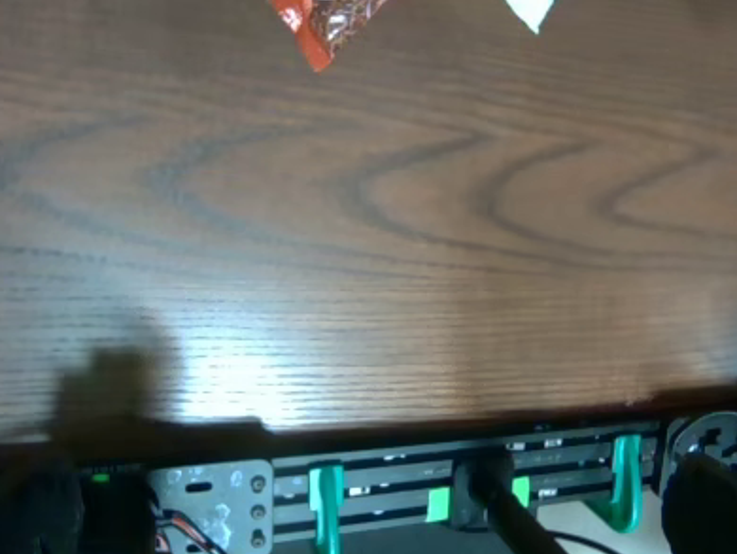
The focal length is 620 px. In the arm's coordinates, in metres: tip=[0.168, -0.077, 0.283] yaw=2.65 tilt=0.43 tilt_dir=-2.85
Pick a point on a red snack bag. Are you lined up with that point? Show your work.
Red snack bag: pixel (325, 2)
Going straight down, the gripper lands at: (220, 249)
Error right in the picture ≈ 0.061 m
Error up in the picture ≈ 0.143 m
Picture right, in the arm's axes = (cos(yaw), sin(yaw)) = (cos(2.65), sin(2.65)) = (-0.882, 0.472)
Picture up, in the arm's axes = (-sin(yaw), cos(yaw)) = (-0.472, -0.882)
Move = error right · picture right + error up · picture up = 0.061 · (-0.882, 0.472) + 0.143 · (-0.472, -0.882) = (-0.121, -0.097) m
Goal = tip + move = (0.168, -0.077) + (-0.121, -0.097) = (0.047, -0.174) m
Distance to move = √((-0.121)² + (-0.097)²) = 0.155 m
Lined up (within 0.02 m)? 0.155 ≥ 0.02, so no
